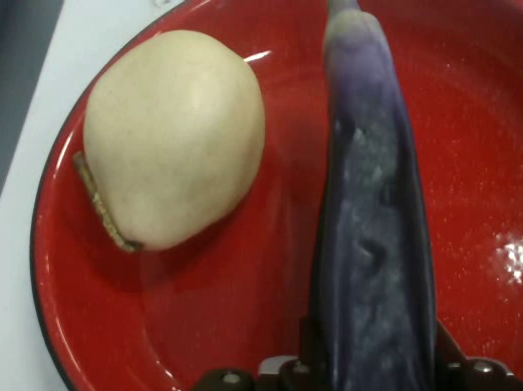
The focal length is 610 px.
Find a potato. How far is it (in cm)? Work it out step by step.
Position in the image: (174, 138)
Edge pixels: (87, 190), (258, 82)
Apparent span = √((258 − 87)² + (190 − 82)²) = 202 px
Actual span ≈ 8.1 cm
Depth = focal length × actual span / apparent span = 610 × 8.1 / 202 = 24.5 cm
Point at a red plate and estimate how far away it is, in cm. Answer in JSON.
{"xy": [218, 302], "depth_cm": 26.2}
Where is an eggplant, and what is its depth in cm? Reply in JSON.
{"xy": [376, 291], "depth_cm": 16.0}
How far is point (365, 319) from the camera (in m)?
0.157
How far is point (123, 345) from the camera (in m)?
0.252
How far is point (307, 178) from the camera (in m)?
0.277
